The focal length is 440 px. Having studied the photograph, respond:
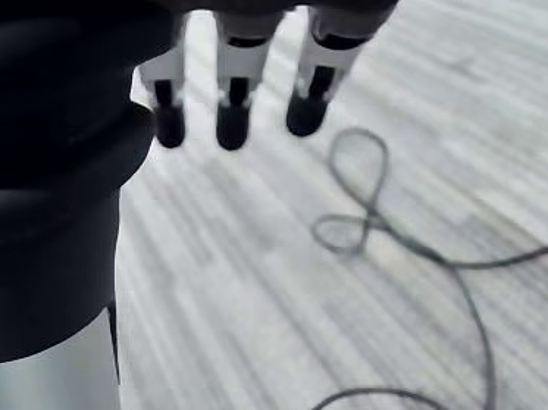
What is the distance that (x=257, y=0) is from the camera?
83 millimetres

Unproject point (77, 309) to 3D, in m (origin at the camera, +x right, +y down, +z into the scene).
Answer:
(-0.030, 0.016, 0.066)

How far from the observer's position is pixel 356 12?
3.69 inches

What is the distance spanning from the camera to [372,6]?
89 mm

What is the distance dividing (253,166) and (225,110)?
0.56m

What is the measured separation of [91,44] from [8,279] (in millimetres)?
33

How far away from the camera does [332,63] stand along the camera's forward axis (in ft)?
0.57

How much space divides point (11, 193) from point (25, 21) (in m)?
0.02

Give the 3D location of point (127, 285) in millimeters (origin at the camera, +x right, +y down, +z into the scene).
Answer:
(-213, 118, 626)

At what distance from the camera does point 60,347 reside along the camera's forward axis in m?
0.07

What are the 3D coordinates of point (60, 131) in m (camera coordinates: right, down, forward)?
(-0.024, -0.008, 0.048)

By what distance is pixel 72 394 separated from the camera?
7.2 centimetres

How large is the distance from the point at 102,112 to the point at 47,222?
1.5 centimetres

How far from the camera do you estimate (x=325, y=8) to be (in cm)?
9.1

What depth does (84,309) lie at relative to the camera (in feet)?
0.22

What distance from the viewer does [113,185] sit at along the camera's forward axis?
0.06 m

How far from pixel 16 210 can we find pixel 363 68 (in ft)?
2.72
